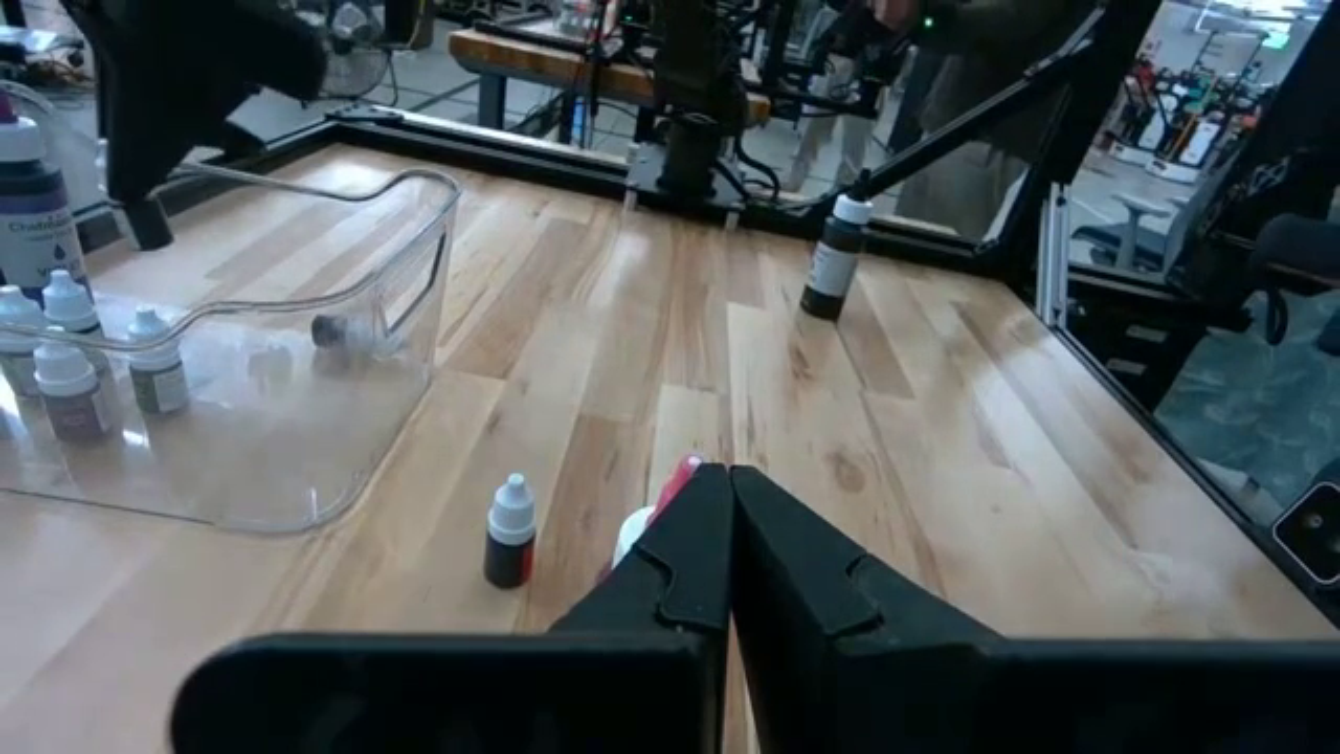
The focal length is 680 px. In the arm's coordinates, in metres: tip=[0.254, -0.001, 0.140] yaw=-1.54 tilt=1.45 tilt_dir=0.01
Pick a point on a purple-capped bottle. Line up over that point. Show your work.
Purple-capped bottle: pixel (38, 237)
Where the gripper would land: below the picture
Offset right in the picture ~ -0.305 m
Offset up in the picture ~ 0.227 m
Picture right, in the arm's axes = (cos(yaw), sin(yaw)) = (cos(-1.54), sin(-1.54)) = (0.031, -1.000)
Picture up, in the arm's axes = (-sin(yaw), cos(yaw)) = (1.000, 0.031)
Move = offset right * picture right + offset up * picture up = -0.305 * (0.031, -1.000) + 0.227 * (1.000, 0.031) = (0.218, 0.312) m
New position = tip + move = (0.254, -0.001) + (0.218, 0.312) = (0.472, 0.311) m
Length of the move = sqrt(0.218**2 + 0.312**2) = 0.381 m
Already lined up (within 0.02 m)? 0.381 >= 0.02, so no
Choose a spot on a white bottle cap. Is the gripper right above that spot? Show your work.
White bottle cap: pixel (514, 499)
Where the gripper would land: below the picture
Offset right in the picture ~ -0.053 m
Offset up in the picture ~ 0.118 m
Picture right, in the arm's axes = (cos(yaw), sin(yaw)) = (cos(-1.54), sin(-1.54)) = (0.031, -1.000)
Picture up, in the arm's axes = (-sin(yaw), cos(yaw)) = (1.000, 0.031)
Move = offset right * picture right + offset up * picture up = -0.053 * (0.031, -1.000) + 0.118 * (1.000, 0.031) = (0.116, 0.057) m
New position = tip + move = (0.254, -0.001) + (0.116, 0.057) = (0.370, 0.056) m
Length of the move = sqrt(0.116**2 + 0.057**2) = 0.129 m
Lined up (within 0.02 m)? 0.129 >= 0.02, so no
